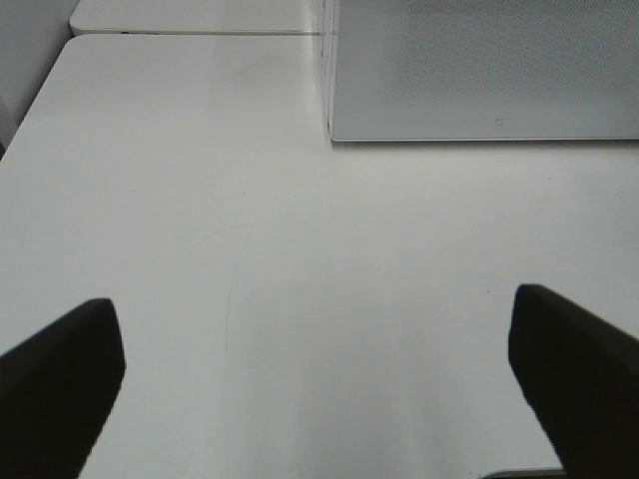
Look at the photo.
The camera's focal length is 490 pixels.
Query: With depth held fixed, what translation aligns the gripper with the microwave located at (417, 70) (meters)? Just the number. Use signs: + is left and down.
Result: (-0.102, -0.036)
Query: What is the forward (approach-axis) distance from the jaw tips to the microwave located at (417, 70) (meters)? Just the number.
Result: 0.390
